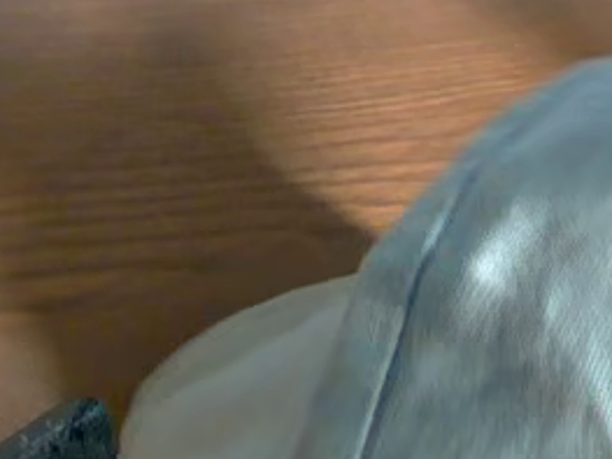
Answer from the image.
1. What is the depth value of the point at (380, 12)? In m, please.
roughly 0.575 m
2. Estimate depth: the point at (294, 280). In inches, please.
roughly 19.2 in
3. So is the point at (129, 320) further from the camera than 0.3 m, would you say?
yes
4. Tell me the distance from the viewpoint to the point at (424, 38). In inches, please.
roughly 23.0 in
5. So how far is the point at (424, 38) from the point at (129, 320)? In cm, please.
roughly 31.3 cm
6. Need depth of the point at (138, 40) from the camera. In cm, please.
roughly 49.2 cm
